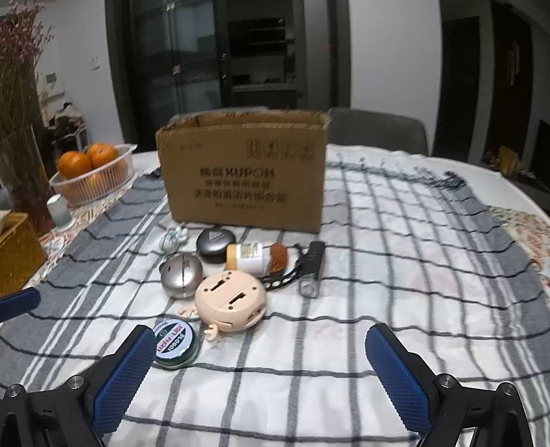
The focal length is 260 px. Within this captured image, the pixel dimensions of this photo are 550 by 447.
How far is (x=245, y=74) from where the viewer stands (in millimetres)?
3260

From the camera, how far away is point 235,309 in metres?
0.215

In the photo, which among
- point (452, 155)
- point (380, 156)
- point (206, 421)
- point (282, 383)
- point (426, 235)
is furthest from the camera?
point (452, 155)

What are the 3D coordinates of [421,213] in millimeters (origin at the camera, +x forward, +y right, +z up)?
(414, 264, 24)

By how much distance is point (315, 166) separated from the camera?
31.0 cm

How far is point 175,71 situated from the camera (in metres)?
1.430

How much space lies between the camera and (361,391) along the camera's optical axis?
0.571 ft

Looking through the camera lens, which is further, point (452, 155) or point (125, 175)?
point (452, 155)

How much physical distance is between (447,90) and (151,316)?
364.4 centimetres

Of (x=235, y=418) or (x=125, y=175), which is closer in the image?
(x=235, y=418)

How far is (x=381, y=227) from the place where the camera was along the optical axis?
1.238 ft

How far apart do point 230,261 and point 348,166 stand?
0.431 metres

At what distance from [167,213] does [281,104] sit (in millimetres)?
3190

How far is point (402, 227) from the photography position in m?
0.376

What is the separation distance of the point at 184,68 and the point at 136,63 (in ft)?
1.284

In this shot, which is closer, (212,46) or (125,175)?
(125,175)

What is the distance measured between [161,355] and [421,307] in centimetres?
27.2

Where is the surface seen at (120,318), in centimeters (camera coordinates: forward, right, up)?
(23.8, -17.3, -10.2)

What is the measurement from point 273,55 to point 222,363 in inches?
151.10

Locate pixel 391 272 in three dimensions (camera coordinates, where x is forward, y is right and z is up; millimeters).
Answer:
(293, 145, -58)

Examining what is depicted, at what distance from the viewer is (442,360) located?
186 millimetres

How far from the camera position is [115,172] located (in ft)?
1.737

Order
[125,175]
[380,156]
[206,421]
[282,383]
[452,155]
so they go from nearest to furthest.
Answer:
[206,421] < [282,383] < [125,175] < [380,156] < [452,155]
